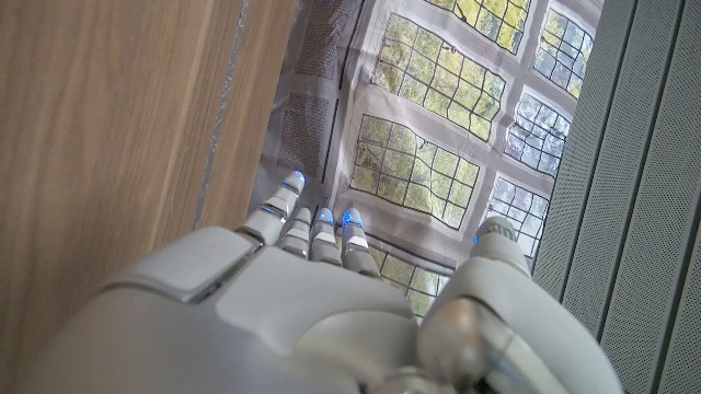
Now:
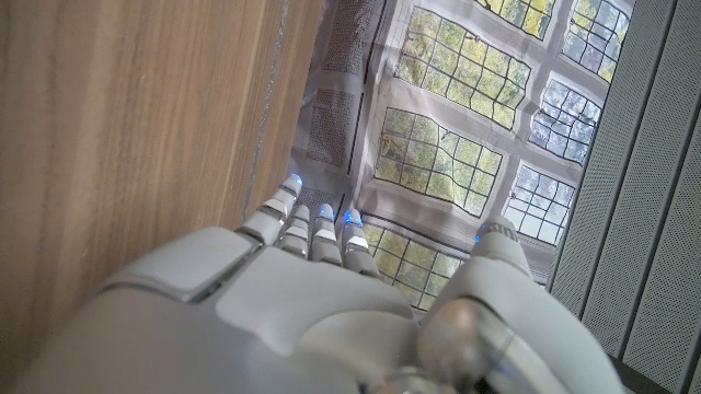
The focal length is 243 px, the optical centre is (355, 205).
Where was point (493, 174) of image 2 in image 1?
[470, 185]
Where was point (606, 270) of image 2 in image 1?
[576, 280]
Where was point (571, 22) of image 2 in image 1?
[541, 39]
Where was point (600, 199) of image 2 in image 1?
[569, 211]
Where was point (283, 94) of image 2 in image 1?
[246, 95]
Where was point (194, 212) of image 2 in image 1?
[109, 230]
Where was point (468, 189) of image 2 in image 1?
[446, 201]
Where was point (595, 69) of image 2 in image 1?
[564, 85]
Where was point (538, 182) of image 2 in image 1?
[514, 194]
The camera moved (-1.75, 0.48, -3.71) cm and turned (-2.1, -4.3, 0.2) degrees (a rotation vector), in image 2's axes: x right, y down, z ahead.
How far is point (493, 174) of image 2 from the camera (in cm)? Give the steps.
Same point in image 1: (470, 185)
Lens distortion: small
With the camera's turn undone = (470, 185) rotated by (2.1, 4.3, -0.2) degrees = (494, 175)
Shift in x = 494 - 493 = 1 px, too small to triangulate
Estimated depth ≈ 64.6 cm
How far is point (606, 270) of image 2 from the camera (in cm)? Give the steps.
Same point in image 1: (576, 280)
Lens distortion: small
With the camera's turn undone = (576, 280) rotated by (2.1, 4.3, -0.2) degrees = (609, 275)
Shift in y = 275 - 270 = 5 px, too small to triangulate
Estimated depth ≈ 120.1 cm
